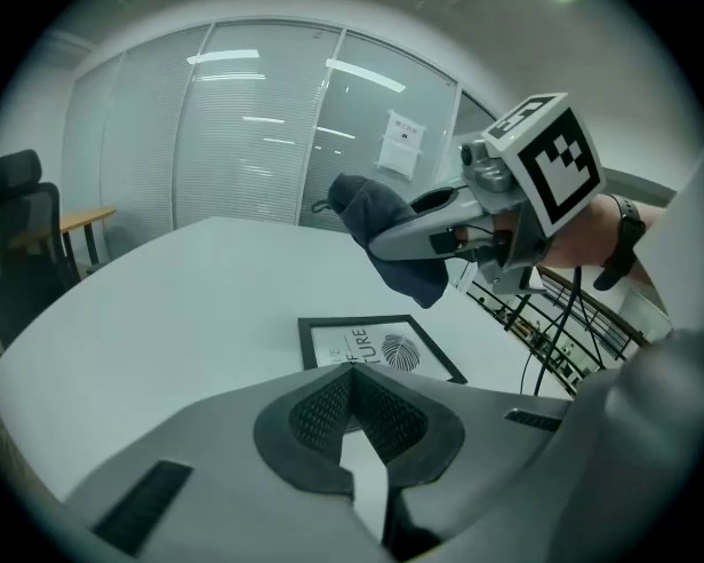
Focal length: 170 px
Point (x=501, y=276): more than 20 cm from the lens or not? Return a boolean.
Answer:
False
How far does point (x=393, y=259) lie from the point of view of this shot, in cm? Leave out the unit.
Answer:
14.9
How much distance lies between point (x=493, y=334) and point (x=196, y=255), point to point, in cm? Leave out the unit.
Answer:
75.6
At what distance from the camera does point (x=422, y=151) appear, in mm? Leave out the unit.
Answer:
1296
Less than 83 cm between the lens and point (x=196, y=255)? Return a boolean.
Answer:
True
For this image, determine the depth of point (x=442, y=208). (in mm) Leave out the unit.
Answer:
113
